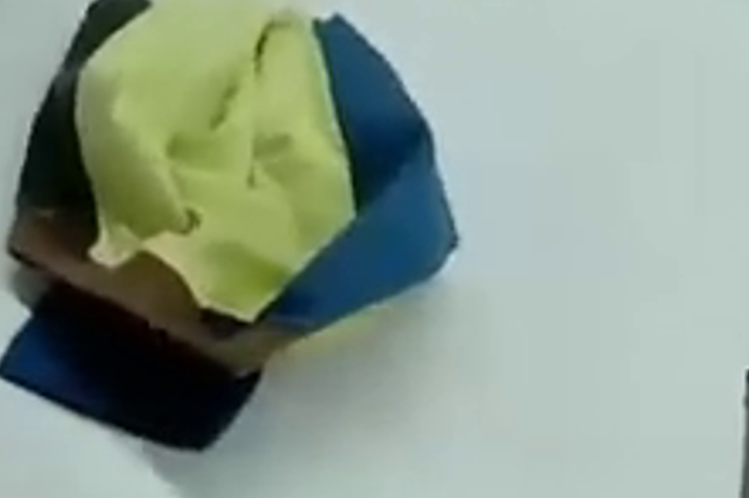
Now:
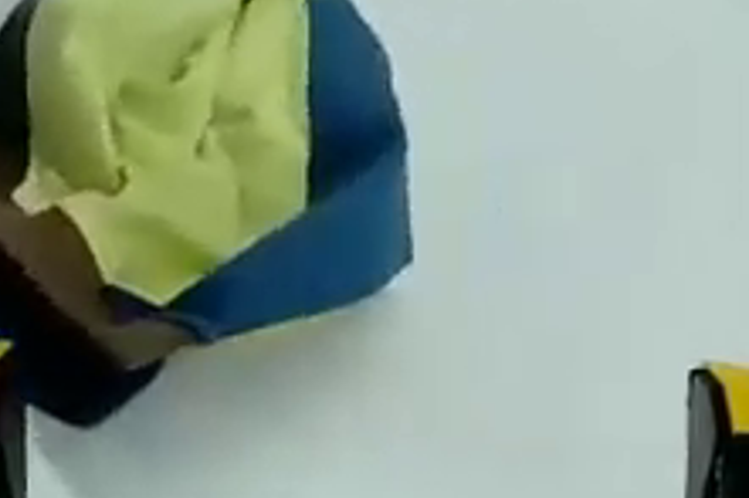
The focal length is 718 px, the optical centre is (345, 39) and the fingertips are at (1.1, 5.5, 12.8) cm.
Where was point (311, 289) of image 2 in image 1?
[374, 284]
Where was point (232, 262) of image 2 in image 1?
[301, 273]
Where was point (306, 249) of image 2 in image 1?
[363, 249]
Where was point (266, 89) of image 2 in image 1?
[297, 118]
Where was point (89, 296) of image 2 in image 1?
[192, 321]
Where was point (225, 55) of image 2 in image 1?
[255, 95]
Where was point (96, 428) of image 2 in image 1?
[209, 443]
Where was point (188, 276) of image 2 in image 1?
[268, 290]
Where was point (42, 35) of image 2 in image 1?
[88, 109]
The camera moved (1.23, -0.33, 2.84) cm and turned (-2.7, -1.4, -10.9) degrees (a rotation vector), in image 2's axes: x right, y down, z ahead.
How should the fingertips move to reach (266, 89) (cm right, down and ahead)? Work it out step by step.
Same point in image 1: (297, 118)
Lens distortion: small
With the camera's turn undone = (297, 118) rotated by (2.7, 1.4, 10.9) degrees = (304, 75)
Shift in x = 304 - 266 = 38 px
Pixels from centre = 304 - 345 = -41 px
Depth = (focal length · move right - pixels from centre · move ahead) / shift = (718 · 1.23 - (-41) · 2.84) / 38 = (883.14 - (-116.44)) / 38 = 999.58 / 38 = 26.3 cm
Right of the camera = (x - centre x) · depth / focal length = (266 - 345) · 26.3 / 718 = -2.9 cm
Down from the camera = (y - centre y) · depth / focal length = (89 - 39) · 26.3 / 718 = 1.8 cm
Offset = (right, down, depth) - fingertips = (-2.9, 1.8, 26.3) - (1.1, 5.5, 12.8) = (-4.0, -3.7, 13.5) cm
Would the fingertips close on that exact spot? no
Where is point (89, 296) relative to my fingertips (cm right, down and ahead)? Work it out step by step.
Same point in image 1: (192, 321)
Lens distortion: too large to triangulate
Depth ≈ 16.6 cm
Right of the camera ≈ -6.5 cm
Down from the camera ≈ 6.5 cm
Offset = (right, down, depth) - fingertips = (-6.5, 6.5, 16.6) - (1.1, 5.5, 12.8) = (-7.6, 1.0, 3.8) cm
Would the fingertips close on that exact spot? no
